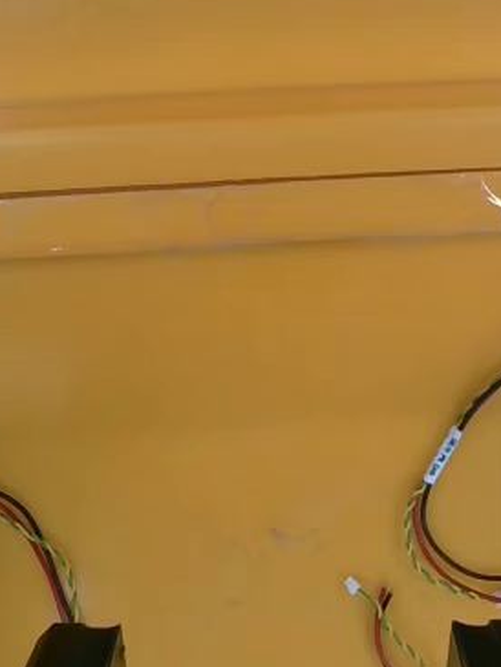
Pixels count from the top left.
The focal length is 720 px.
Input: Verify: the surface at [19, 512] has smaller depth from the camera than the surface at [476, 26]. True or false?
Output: False.
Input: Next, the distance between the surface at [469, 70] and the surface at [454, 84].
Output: 0.007 meters.
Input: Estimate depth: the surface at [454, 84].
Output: 0.224 meters.
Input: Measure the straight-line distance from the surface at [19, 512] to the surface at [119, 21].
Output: 0.183 meters.
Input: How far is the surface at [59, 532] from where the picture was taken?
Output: 0.286 meters.
